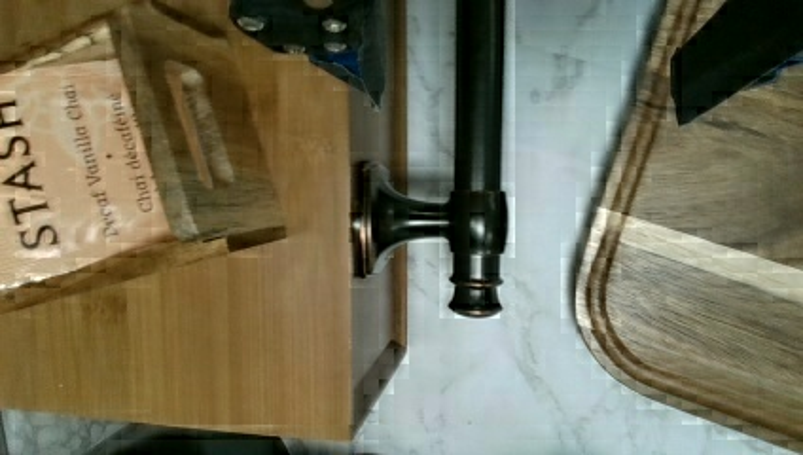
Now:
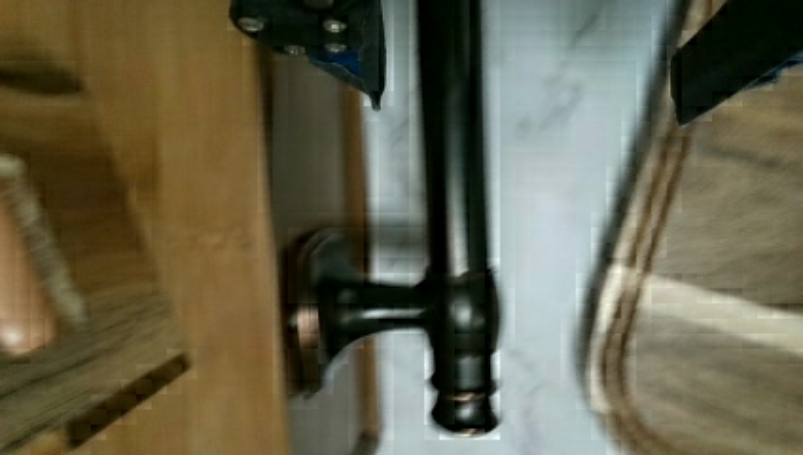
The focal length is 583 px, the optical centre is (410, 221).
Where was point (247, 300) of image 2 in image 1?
[330, 188]
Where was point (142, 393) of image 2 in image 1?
[263, 239]
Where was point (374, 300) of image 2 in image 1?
[412, 213]
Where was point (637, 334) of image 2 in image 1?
[617, 265]
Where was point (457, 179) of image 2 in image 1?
[479, 121]
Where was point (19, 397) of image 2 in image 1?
[207, 210]
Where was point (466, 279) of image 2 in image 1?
[482, 194]
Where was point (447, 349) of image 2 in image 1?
[464, 248]
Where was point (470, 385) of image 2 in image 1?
[480, 275]
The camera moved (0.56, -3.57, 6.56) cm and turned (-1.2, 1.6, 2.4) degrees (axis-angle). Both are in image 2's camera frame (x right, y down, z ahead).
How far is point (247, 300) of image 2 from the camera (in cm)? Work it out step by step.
Match in image 1: (330, 188)
Lens distortion: small
Without the rotation = (330, 188) rotated by (1.2, -1.6, -2.4) degrees = (312, 179)
Parallax in y = 179 - 300 = -121 px
Pixels from centre = 179 - 221 = -42 px
Depth = (focal length * move down - pixels from centre * move ahead) / parallax = (583 * (-3.57) - (-42) * 6.56) / (-121) = (-2081.31 - (-275.52)) / (-121) = -1805.79 / (-121) = 14.9 cm
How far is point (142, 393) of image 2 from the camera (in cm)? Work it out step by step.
Match in image 1: (263, 239)
Lens distortion: small
Without the rotation = (263, 239) rotated by (1.2, -1.6, -2.4) degrees = (246, 233)
Parallax in y = 233 - 393 = -160 px
Pixels from centre = 233 - 221 = 12 px
Depth = (focal length * move down - pixels from centre * move ahead) / parallax = (583 * (-3.57) - 12 * 6.56) / (-160) = (-2081.31 - 78.72) / (-160) = -2160.03 / (-160) = 13.5 cm
